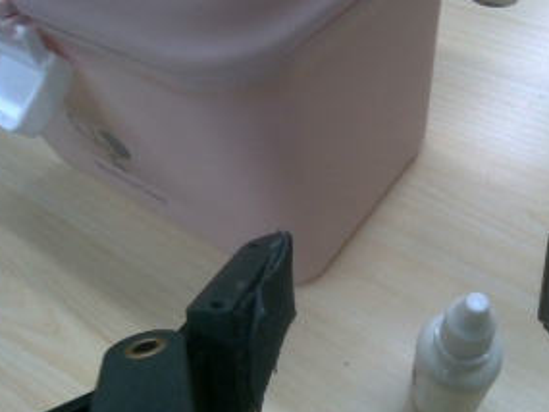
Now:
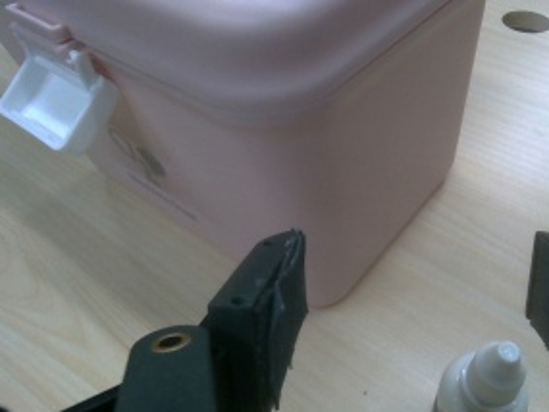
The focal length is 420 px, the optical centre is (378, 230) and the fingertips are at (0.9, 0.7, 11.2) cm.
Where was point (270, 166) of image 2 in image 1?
[234, 136]
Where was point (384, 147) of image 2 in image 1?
[351, 117]
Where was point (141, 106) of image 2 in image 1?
[97, 83]
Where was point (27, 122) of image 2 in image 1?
out of view
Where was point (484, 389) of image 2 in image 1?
[457, 343]
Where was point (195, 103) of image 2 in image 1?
[150, 71]
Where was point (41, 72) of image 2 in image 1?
out of view
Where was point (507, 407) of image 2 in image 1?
[481, 359]
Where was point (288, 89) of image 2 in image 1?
[244, 50]
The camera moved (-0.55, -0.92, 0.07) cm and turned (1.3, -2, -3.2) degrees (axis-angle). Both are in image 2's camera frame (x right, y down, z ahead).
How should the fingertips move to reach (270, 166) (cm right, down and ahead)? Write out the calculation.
Match in image 1: (234, 136)
Lens distortion: small
Corrected for the turn = (234, 136) rotated by (-1.3, 2, 3.2) degrees = (256, 140)
Parallax in y = 140 − 166 = -26 px
Pixels from centre = 140 − 230 = -90 px
Depth = (focal length × move down − pixels from centre × move ahead) ÷ parallax = (420 × (-0.92) − (-90) × 0.07) ÷ (-26) = (-386.4 − (-6.3)) ÷ (-26) = -380.1 ÷ (-26) = 14.6 cm
Right of the camera = (x − centre x) × depth ÷ focal length = (270 − 378) × 14.6 ÷ 420 = -3.8 cm
Down from the camera = (y − centre y) × depth ÷ focal length = (166 − 230) × 14.6 ÷ 420 = -2.2 cm
Offset = (right, down, depth) − fingertips = (-3.8, -2.2, 14.6) − (0.9, 0.7, 11.2) = (-4.7, -2.9, 3.4) cm
Would closing now pinch that exact spot? no
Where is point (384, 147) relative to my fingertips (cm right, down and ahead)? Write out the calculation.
Match in image 1: (351, 117)
Lens distortion: small
Corrected for the turn = (351, 117) rotated by (-1.3, 2, 3.2) degrees = (372, 126)
Parallax in y = 126 − 147 = -21 px
Pixels from centre = 126 − 230 = -104 px
Depth = (focal length × move down − pixels from centre × move ahead) ÷ parallax = (420 × (-0.92) − (-104) × 0.07) ÷ (-21) = (-386.4 − (-7.28)) ÷ (-21) = -379.12 ÷ (-21) = 18.1 cm
Right of the camera = (x − centre x) × depth ÷ focal length = (384 − 378) × 18.1 ÷ 420 = 0.3 cm
Down from the camera = (y − centre y) × depth ÷ focal length = (147 − 230) × 18.1 ÷ 420 = -3.6 cm
Offset = (right, down, depth) − fingertips = (0.3, -3.6, 18.1) − (0.9, 0.7, 11.2) = (-0.6, -4.3, 6.9) cm
Would closing now pinch that exact spot? no
